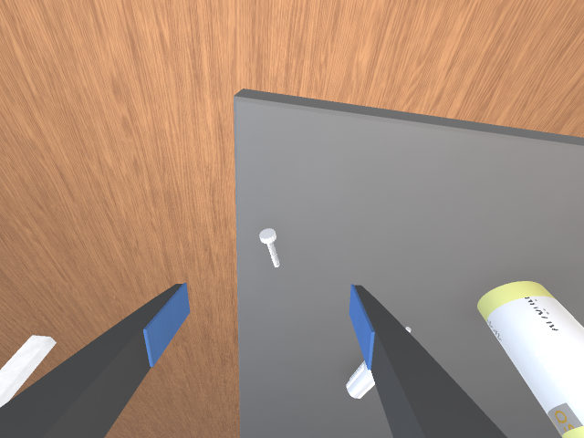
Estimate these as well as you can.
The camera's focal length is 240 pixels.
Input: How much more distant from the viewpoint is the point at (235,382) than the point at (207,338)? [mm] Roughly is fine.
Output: 421 millimetres.
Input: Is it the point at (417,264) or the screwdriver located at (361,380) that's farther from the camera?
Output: The screwdriver located at (361,380).
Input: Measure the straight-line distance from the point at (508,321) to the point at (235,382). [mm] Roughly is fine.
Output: 2286 millimetres.
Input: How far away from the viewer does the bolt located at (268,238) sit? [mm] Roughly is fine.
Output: 171 millimetres.
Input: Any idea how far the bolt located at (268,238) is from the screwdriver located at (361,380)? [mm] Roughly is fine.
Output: 244 millimetres.
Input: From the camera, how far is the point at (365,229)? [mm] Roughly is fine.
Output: 178 millimetres.
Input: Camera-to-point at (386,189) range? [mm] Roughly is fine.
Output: 157 millimetres.
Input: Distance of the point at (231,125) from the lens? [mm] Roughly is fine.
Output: 749 millimetres.
